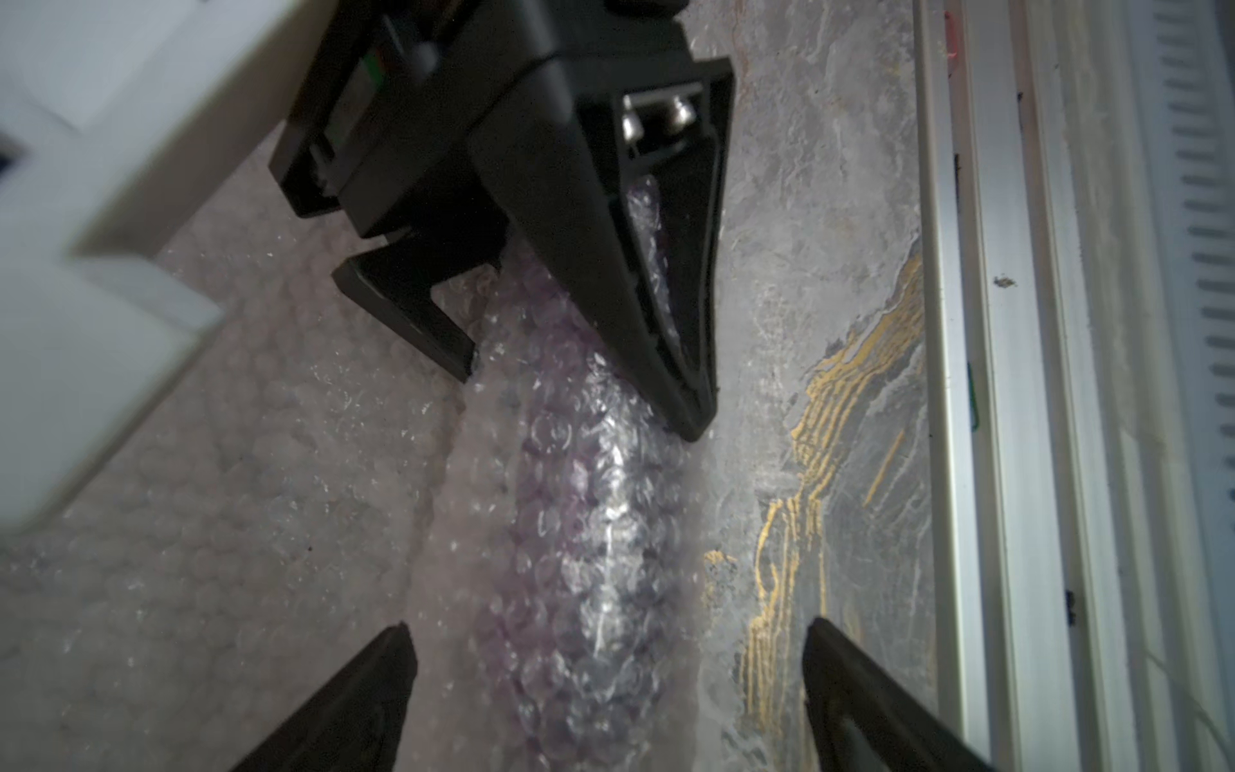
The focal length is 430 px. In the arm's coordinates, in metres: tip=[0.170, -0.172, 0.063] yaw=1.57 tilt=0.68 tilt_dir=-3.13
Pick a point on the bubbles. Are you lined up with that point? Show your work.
Bubbles: at (589, 567)
Going straight down, the gripper lands at: (606, 640)
Gap right in the image ≈ -0.004 m
Gap up in the image ≈ 0.014 m
Image right, in the arm's axes = (cos(yaw), sin(yaw)) = (cos(1.57), sin(1.57)) = (0.001, 1.000)
Image up, in the arm's axes = (-sin(yaw), cos(yaw)) = (-1.000, 0.001)
Move = gap right × image right + gap up × image up = -0.004 × (0.001, 1.000) + 0.014 × (-1.000, 0.001) = (-0.014, -0.004) m
New position = tip + move = (0.170, -0.172) + (-0.014, -0.004) = (0.156, -0.176) m
Length of the move = √((-0.014)² + (-0.004)²) = 0.015 m
Lined up (within 0.02 m)? 0.015 < 0.02, so yes
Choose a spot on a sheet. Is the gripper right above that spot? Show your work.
Sheet: at (233, 467)
Going straight down, the gripper lands at: (606, 640)
Gap right in the image ≈ -0.132 m
Gap up in the image ≈ 0.038 m
Image right, in the arm's axes = (cos(yaw), sin(yaw)) = (cos(1.57), sin(1.57)) = (0.001, 1.000)
Image up, in the arm's axes = (-sin(yaw), cos(yaw)) = (-1.000, 0.001)
Move = gap right × image right + gap up × image up = -0.132 × (0.001, 1.000) + 0.038 × (-1.000, 0.001) = (-0.038, -0.132) m
New position = tip + move = (0.170, -0.172) + (-0.038, -0.132) = (0.132, -0.304) m
Length of the move = √((-0.038)² + (-0.132)²) = 0.137 m
Lined up (within 0.02 m)? 0.137 ≥ 0.02, so no
